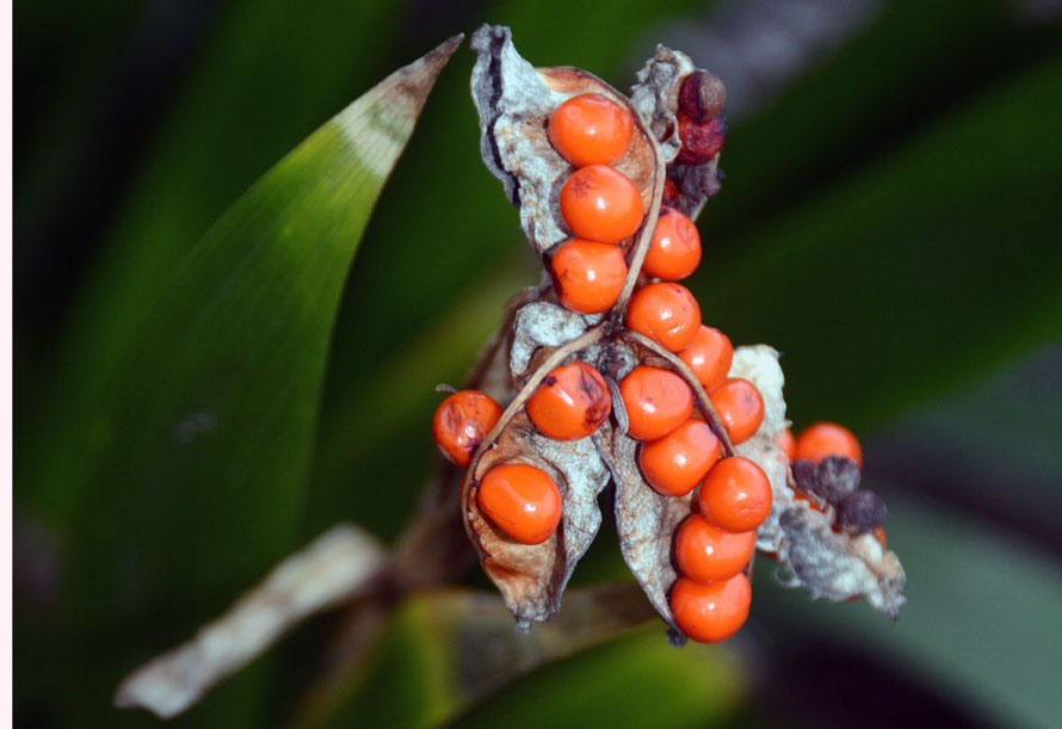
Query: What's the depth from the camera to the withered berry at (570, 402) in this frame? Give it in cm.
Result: 12 centimeters
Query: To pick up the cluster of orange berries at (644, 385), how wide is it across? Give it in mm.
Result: 27 millimeters
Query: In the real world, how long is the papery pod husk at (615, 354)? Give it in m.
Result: 0.06 meters
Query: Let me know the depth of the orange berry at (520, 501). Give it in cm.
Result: 12 centimeters
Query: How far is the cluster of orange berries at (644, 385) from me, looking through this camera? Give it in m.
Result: 0.12 meters
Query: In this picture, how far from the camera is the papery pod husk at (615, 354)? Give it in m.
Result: 0.13 meters
